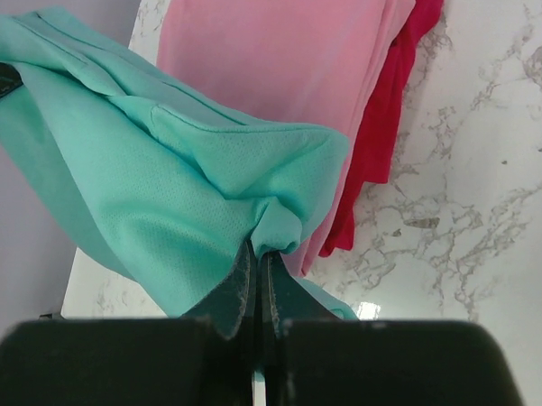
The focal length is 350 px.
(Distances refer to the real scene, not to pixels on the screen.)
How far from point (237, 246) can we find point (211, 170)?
3.5cm

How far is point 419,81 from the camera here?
29.5 cm

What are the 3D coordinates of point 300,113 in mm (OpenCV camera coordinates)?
(21, -64, 254)

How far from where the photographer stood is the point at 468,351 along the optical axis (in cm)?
3.2

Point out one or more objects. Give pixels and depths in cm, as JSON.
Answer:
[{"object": "crimson t-shirt", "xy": [383, 141], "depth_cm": 28.4}]

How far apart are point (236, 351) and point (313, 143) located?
11.4 centimetres

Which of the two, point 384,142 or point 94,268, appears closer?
point 384,142

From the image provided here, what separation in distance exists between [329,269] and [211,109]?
205 mm

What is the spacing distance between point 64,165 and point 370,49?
0.684 feet

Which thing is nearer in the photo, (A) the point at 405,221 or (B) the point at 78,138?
(B) the point at 78,138

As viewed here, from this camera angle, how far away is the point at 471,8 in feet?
0.916

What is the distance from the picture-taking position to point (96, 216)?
0.184m

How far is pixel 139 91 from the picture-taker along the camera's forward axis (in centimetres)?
17.6

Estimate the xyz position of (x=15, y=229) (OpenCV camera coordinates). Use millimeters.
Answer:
(-389, 41, 524)

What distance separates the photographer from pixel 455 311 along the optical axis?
262 millimetres

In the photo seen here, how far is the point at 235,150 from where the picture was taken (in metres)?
0.145

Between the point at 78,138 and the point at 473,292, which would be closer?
the point at 78,138

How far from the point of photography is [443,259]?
0.271 meters
